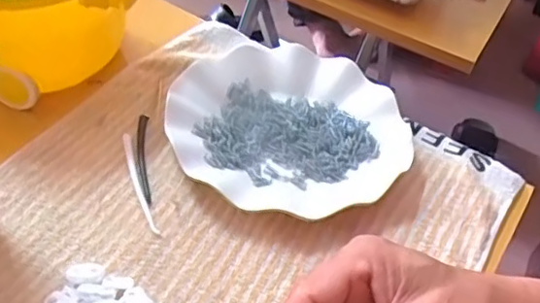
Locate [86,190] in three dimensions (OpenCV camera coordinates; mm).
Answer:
(-129, 28, 405)

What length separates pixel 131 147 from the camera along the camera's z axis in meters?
0.432

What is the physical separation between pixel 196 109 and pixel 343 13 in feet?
0.826

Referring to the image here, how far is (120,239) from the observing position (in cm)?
37.9

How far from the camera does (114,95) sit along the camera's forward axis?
47.4cm

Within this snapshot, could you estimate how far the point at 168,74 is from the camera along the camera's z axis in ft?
1.632

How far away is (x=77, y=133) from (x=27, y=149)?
0.122 ft

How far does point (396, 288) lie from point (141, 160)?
22.0 cm

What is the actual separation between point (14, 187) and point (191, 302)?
0.500 feet

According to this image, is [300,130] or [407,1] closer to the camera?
[300,130]

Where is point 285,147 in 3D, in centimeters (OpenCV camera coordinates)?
(1.2, -0.3, 44.6)

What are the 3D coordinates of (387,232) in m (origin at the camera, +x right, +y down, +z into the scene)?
(0.082, 0.057, 0.402)

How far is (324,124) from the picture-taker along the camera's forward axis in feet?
1.509

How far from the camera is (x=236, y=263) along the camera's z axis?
1.232ft

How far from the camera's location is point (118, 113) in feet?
1.504

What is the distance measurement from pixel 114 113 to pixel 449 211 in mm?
269

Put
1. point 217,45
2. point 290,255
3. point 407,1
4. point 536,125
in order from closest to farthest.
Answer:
point 290,255, point 217,45, point 407,1, point 536,125

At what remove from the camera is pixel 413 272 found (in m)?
0.287

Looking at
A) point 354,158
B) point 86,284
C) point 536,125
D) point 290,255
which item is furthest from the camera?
point 536,125

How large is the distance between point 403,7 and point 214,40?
0.220m

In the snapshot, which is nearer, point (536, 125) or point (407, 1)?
point (407, 1)

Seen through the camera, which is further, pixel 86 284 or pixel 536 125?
pixel 536 125

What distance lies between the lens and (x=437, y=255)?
39.9 centimetres
